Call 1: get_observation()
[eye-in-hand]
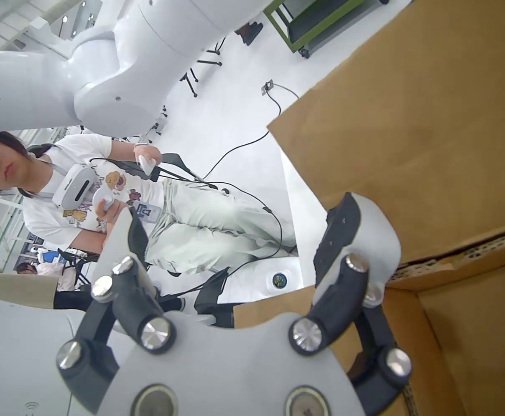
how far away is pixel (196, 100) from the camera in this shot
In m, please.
Pixel (196, 100) sits about 2.58 m away.

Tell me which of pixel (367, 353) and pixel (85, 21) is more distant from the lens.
Pixel (85, 21), I'd say.

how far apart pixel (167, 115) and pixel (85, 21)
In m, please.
3.48 m or so.

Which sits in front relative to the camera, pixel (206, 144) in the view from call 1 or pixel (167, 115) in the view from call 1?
The nearer one is pixel (206, 144) in the view from call 1.

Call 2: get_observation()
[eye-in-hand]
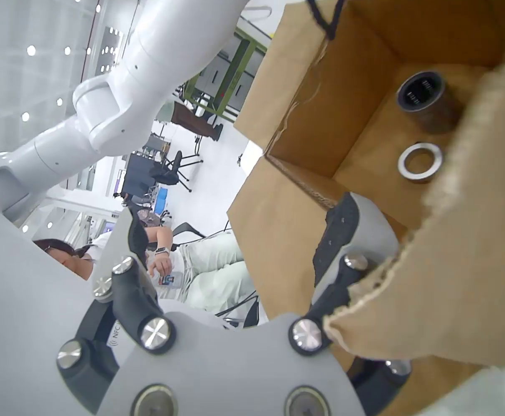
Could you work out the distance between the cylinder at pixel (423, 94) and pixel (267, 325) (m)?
Best guess: 0.33 m.

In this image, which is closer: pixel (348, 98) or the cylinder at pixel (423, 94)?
I'd say the cylinder at pixel (423, 94).

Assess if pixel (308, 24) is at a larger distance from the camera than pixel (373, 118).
no

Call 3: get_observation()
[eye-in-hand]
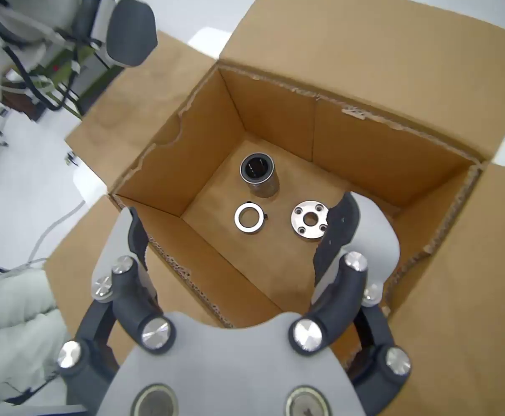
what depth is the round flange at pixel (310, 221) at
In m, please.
0.31 m, roughly.

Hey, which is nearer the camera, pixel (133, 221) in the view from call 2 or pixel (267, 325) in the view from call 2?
I'd say pixel (267, 325) in the view from call 2.

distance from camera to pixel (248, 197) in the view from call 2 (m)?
It's roughly 0.31 m from the lens.

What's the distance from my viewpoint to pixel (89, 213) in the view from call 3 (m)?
Roughly 0.23 m.

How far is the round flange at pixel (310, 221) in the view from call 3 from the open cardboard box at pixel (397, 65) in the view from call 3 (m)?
Around 0.21 m.

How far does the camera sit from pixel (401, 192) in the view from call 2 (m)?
I'd estimate 0.28 m.

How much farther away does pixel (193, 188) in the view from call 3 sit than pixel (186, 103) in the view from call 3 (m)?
Something like 0.11 m.

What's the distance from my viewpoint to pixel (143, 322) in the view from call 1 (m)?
Roughly 0.06 m.

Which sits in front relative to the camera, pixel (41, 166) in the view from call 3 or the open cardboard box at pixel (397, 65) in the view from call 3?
The open cardboard box at pixel (397, 65) in the view from call 3 is closer.

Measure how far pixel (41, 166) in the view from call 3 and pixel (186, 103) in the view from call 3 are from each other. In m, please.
Close to 2.12 m.

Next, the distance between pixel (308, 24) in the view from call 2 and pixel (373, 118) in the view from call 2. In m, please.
That's roughly 0.18 m.

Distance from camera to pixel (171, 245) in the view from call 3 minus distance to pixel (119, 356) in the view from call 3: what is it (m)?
Roughly 0.07 m farther from the camera.

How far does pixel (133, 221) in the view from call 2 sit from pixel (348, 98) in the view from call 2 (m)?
roughly 0.35 m

